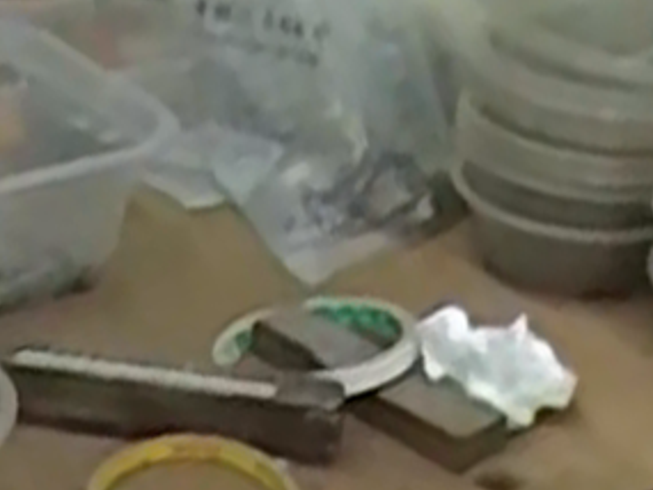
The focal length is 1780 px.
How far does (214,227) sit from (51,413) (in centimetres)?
18.9

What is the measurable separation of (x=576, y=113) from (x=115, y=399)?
24.2 cm

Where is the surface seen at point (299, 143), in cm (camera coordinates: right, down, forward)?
(-1.4, -5.0, 87.8)

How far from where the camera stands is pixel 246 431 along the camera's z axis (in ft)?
2.289

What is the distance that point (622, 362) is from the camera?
797 mm

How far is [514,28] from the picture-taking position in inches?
30.72

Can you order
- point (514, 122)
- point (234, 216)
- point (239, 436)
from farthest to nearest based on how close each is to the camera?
point (234, 216) > point (514, 122) > point (239, 436)

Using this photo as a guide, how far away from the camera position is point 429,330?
733 millimetres

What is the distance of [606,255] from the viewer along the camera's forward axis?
80.7cm

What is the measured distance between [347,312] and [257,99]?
0.162 metres

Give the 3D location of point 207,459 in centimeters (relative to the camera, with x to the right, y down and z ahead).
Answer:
(-4.6, 8.4, 69.2)

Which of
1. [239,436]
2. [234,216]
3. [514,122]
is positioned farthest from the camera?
[234,216]

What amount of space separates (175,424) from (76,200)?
0.132 meters

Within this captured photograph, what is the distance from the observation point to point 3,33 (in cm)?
93.5

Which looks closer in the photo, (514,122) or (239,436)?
(239,436)

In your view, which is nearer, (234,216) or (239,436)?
(239,436)

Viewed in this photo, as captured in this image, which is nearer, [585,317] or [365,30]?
[585,317]

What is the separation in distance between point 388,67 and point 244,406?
0.800 ft

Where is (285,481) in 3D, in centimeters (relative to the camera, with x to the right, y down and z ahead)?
(-1.6, 9.1, 68.4)

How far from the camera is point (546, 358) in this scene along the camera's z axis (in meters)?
0.736

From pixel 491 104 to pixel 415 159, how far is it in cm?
10.8

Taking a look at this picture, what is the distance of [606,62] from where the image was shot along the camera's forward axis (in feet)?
2.553

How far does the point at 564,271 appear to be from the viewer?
82.4 centimetres
